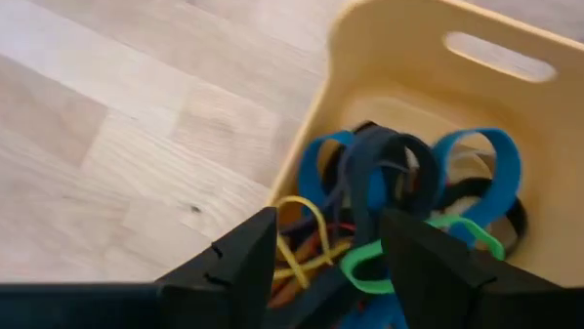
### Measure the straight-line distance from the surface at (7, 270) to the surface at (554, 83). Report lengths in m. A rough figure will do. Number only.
0.34

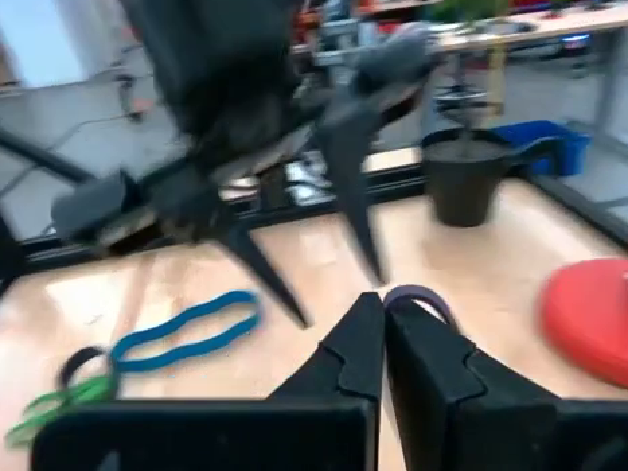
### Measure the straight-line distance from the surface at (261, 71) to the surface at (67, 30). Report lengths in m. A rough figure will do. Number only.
5.32

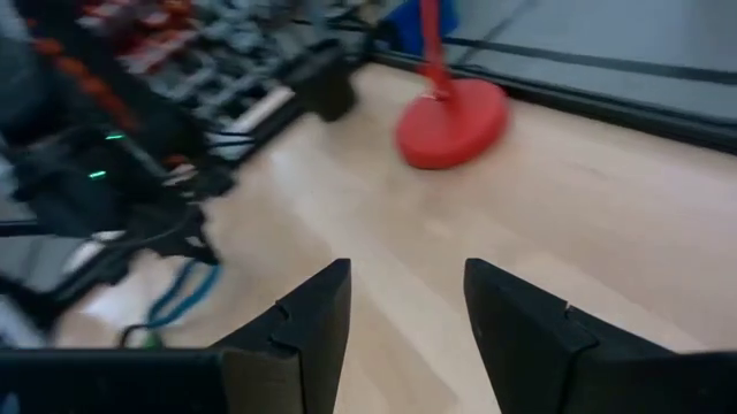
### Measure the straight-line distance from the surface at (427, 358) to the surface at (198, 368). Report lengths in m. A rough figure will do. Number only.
0.30

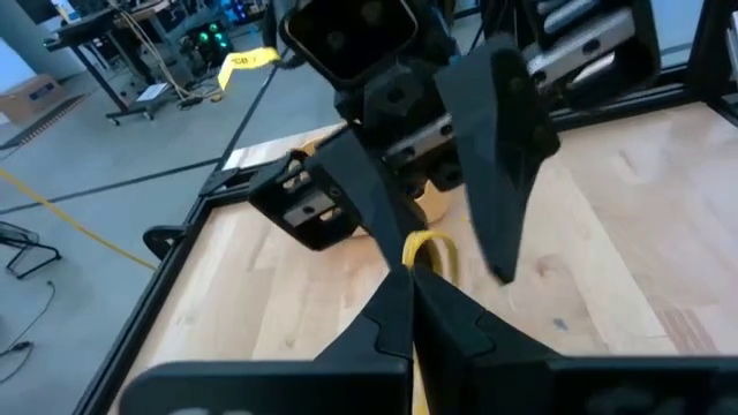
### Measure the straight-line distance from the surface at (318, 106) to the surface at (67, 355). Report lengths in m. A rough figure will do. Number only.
2.16

